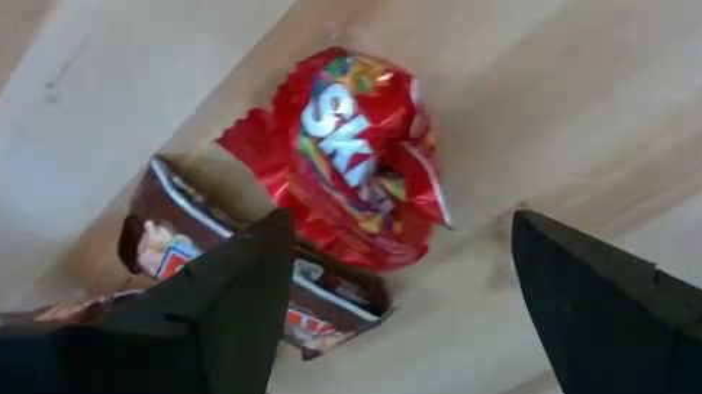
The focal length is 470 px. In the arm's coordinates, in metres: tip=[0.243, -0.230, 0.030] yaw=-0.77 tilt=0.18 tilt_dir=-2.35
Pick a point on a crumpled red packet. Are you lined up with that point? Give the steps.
Crumpled red packet: pixel (351, 158)
Going straight down, the gripper lands at: (402, 198)
Gap right in the picture ≈ -0.012 m
Gap up in the picture ≈ 0.016 m
Picture right, in the arm's axes = (cos(yaw), sin(yaw)) = (cos(-0.77), sin(-0.77)) = (0.718, -0.696)
Picture up, in the arm's axes = (-sin(yaw), cos(yaw)) = (0.696, 0.718)
Move = gap right × picture right + gap up × picture up = -0.012 × (0.718, -0.696) + 0.016 × (0.696, 0.718) = (0.003, 0.020) m
Target = tip + move = (0.243, -0.230) + (0.003, 0.020) = (0.246, -0.210) m
Distance to move = √(0.003² + 0.020²) = 0.02022 m
Lined up (within 0.02 m)? 0.02022 ≥ 0.02, so no
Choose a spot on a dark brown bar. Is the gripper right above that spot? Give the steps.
Dark brown bar: pixel (192, 222)
Going straight down, the gripper lands at: (402, 198)
Gap right in the picture ≈ -0.060 m
Gap up in the picture ≈ -0.016 m
Picture right, in the arm's axes = (cos(yaw), sin(yaw)) = (cos(-0.77), sin(-0.77)) = (0.718, -0.696)
Picture up, in the arm's axes = (-sin(yaw), cos(yaw)) = (0.696, 0.718)
Move = gap right × picture right + gap up × picture up = -0.060 × (0.718, -0.696) + (-0.016) × (0.696, 0.718) = (-0.054, 0.030) m
Target = tip + move = (0.243, -0.230) + (-0.054, 0.030) = (0.189, -0.200) m
Distance to move = √((-0.054)² + 0.030²) = 0.062 m
Lined up (within 0.02 m)? 0.062 ≥ 0.02, so no
